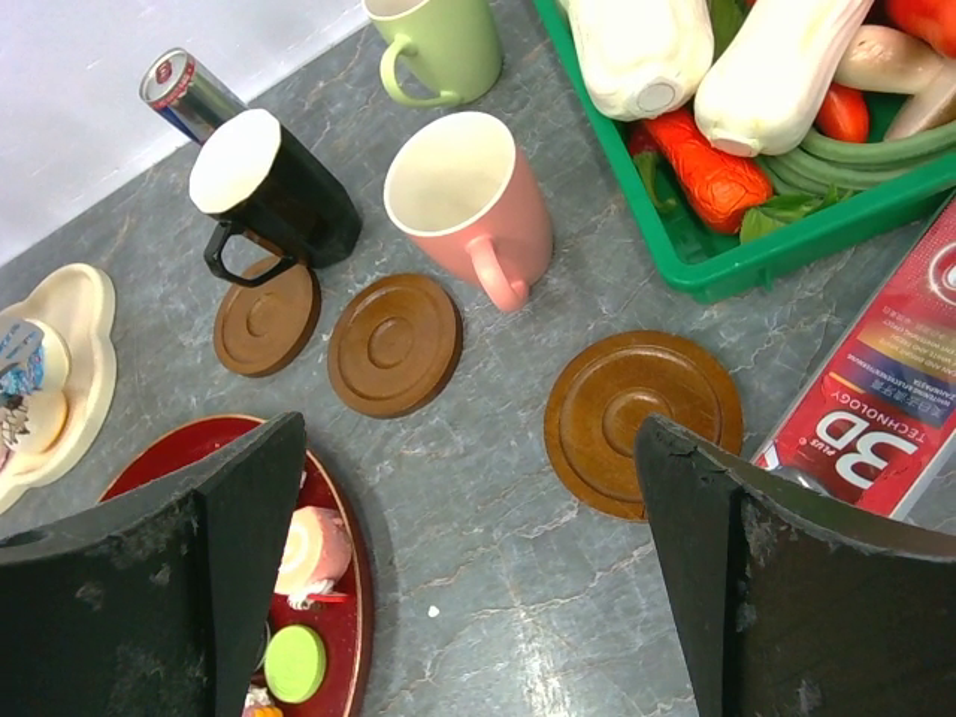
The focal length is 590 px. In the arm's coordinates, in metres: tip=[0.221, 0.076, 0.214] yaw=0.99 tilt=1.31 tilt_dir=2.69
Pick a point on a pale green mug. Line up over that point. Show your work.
Pale green mug: pixel (445, 41)
Going straight down, the gripper lands at: (632, 519)
Error right in the picture ≈ -0.081 m
Error up in the picture ≈ 0.335 m
Picture right, in the arm's axes = (cos(yaw), sin(yaw)) = (cos(0.99), sin(0.99)) = (0.549, 0.836)
Picture up, in the arm's axes = (-sin(yaw), cos(yaw)) = (-0.836, 0.549)
Move = error right × picture right + error up × picture up = -0.081 × (0.549, 0.836) + 0.335 × (-0.836, 0.549) = (-0.325, 0.116) m
Goal = tip + move = (0.221, 0.076) + (-0.325, 0.116) = (-0.104, 0.192) m
Distance to move = √((-0.325)² + 0.116²) = 0.345 m
Lined up already (within 0.02 m)? 0.345 ≥ 0.02, so no
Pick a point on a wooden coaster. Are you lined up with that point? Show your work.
Wooden coaster: pixel (635, 374)
Going straight down, the gripper lands at: (632, 519)
Error right in the picture ≈ 0.011 m
Error up in the picture ≈ 0.081 m
Picture right, in the arm's axes = (cos(yaw), sin(yaw)) = (cos(0.99), sin(0.99)) = (0.549, 0.836)
Picture up, in the arm's axes = (-sin(yaw), cos(yaw)) = (-0.836, 0.549)
Move = error right × picture right + error up × picture up = 0.011 × (0.549, 0.836) + 0.081 × (-0.836, 0.549) = (-0.062, 0.054) m
Goal = tip + move = (0.221, 0.076) + (-0.062, 0.054) = (0.159, 0.130) m
Distance to move = √((-0.062)² + 0.054²) = 0.082 m
Lined up (within 0.02 m)? 0.082 ≥ 0.02, so no
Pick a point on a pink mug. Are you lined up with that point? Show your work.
Pink mug: pixel (463, 193)
Going straight down, the gripper lands at: (632, 519)
Error right in the picture ≈ -0.071 m
Error up in the picture ≈ 0.199 m
Picture right, in the arm's axes = (cos(yaw), sin(yaw)) = (cos(0.99), sin(0.99)) = (0.549, 0.836)
Picture up, in the arm's axes = (-sin(yaw), cos(yaw)) = (-0.836, 0.549)
Move = error right × picture right + error up × picture up = -0.071 × (0.549, 0.836) + 0.199 × (-0.836, 0.549) = (-0.205, 0.050) m
Goal = tip + move = (0.221, 0.076) + (-0.205, 0.050) = (0.016, 0.126) m
Distance to move = √((-0.205)² + 0.050²) = 0.211 m
Lined up (within 0.02 m)? 0.211 ≥ 0.02, so no
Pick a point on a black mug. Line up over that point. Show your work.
Black mug: pixel (266, 190)
Going straight down, the gripper lands at: (632, 519)
Error right in the picture ≈ -0.197 m
Error up in the picture ≈ 0.216 m
Picture right, in the arm's axes = (cos(yaw), sin(yaw)) = (cos(0.99), sin(0.99)) = (0.549, 0.836)
Picture up, in the arm's axes = (-sin(yaw), cos(yaw)) = (-0.836, 0.549)
Move = error right × picture right + error up × picture up = -0.197 × (0.549, 0.836) + 0.216 × (-0.836, 0.549) = (-0.289, -0.046) m
Goal = tip + move = (0.221, 0.076) + (-0.289, -0.046) = (-0.068, 0.030) m
Distance to move = √((-0.289)² + (-0.046)²) = 0.293 m
Lined up already (within 0.02 m)? 0.293 ≥ 0.02, so no
